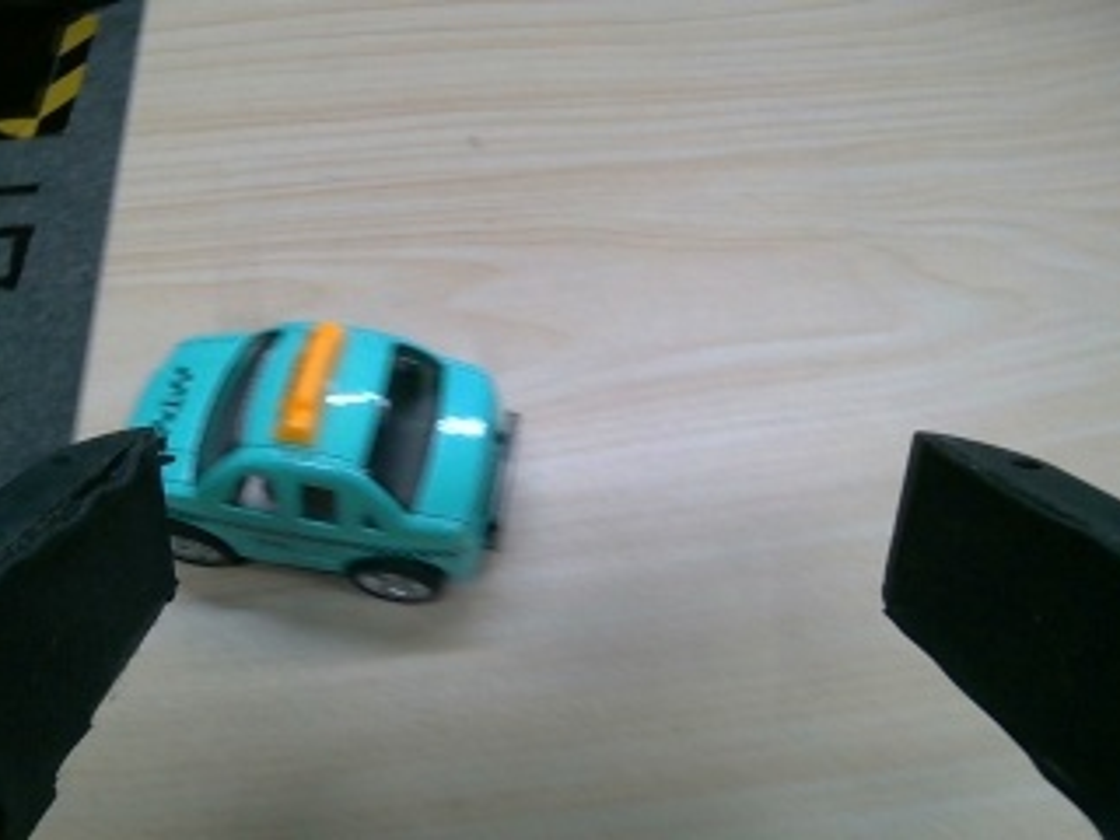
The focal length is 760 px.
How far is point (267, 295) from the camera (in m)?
0.170
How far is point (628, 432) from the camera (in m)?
0.151
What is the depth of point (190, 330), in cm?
16.5
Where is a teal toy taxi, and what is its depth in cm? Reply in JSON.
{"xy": [337, 432], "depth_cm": 11.2}
